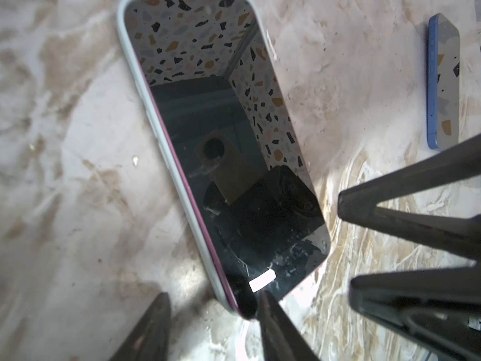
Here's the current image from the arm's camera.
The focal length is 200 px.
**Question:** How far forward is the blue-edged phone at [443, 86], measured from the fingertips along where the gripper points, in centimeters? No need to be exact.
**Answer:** roughly 20 centimeters

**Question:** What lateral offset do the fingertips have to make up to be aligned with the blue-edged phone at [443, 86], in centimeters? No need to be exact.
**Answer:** 27 centimeters right

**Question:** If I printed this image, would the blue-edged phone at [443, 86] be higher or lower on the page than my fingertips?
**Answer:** higher

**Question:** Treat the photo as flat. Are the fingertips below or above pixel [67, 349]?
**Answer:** above

